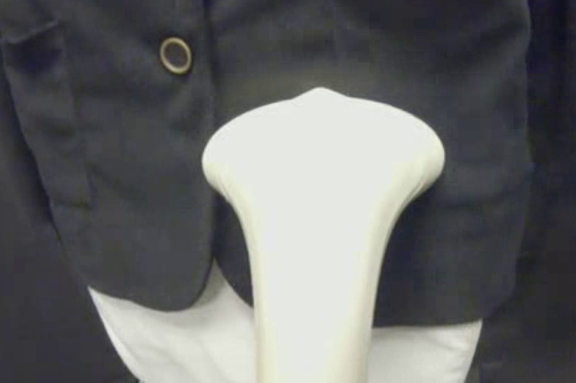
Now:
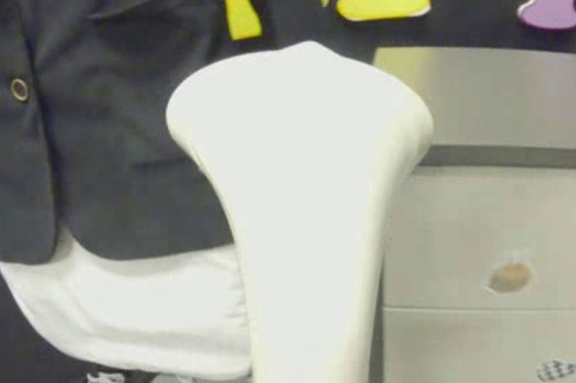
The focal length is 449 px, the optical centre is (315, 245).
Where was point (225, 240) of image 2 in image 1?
[476, 319]
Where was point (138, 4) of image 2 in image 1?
out of view
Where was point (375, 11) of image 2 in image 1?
hidden
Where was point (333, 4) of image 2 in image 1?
hidden
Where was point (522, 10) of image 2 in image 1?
out of view
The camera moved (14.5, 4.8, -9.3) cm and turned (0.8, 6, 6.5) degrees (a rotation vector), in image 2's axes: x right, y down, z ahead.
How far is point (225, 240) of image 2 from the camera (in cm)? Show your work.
In image 1: (476, 319)
Lens distortion: too large to triangulate
Estimated depth ≈ 35.0 cm
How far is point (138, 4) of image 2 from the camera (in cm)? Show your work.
In image 1: out of view, so can't triangulate
Estimated depth ≈ 25.9 cm
